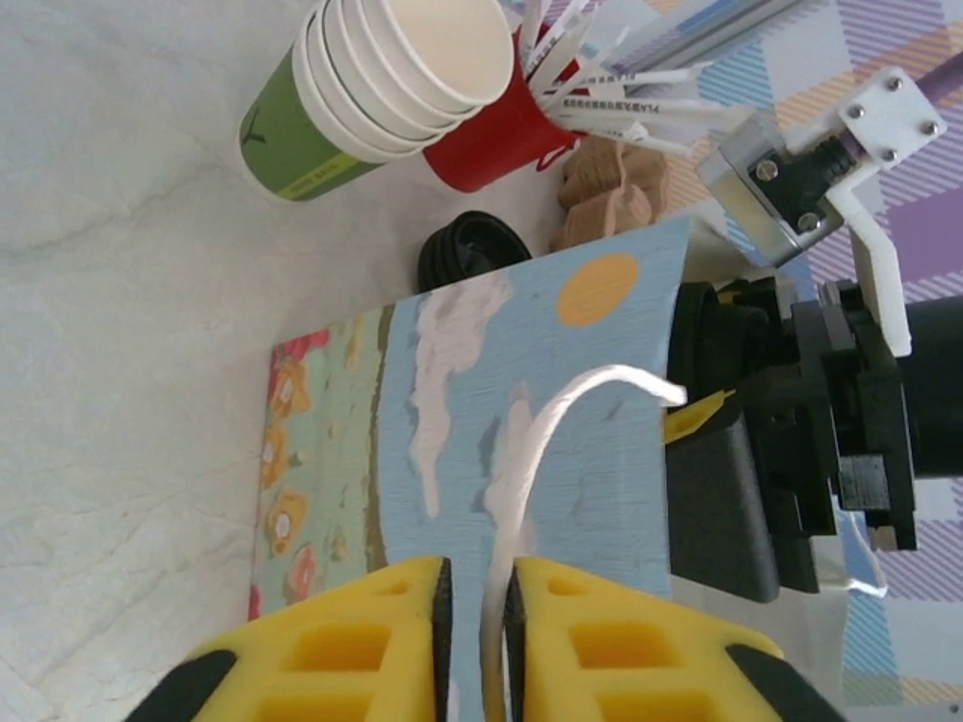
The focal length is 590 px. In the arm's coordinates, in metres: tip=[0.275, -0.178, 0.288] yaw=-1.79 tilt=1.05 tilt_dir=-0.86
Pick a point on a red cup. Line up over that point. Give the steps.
Red cup: pixel (509, 136)
Going straight down, the gripper lands at: (54, 569)
Error right in the image ≈ 0.221 m
Error up in the image ≈ 0.314 m
Image right, in the arm's axes = (cos(yaw), sin(yaw)) = (cos(-1.79), sin(-1.79)) = (-0.217, -0.976)
Image up, in the arm's axes = (-sin(yaw), cos(yaw)) = (0.976, -0.217)
Move = error right · image right + error up · image up = 0.221 · (-0.217, -0.976) + 0.314 · (0.976, -0.217) = (0.259, -0.284) m
Target = tip + move = (0.275, -0.178) + (0.259, -0.284) = (0.534, -0.462) m
Distance to move = √(0.259² + (-0.284)²) = 0.384 m
Lined up already (within 0.02 m)? 0.384 ≥ 0.02, so no
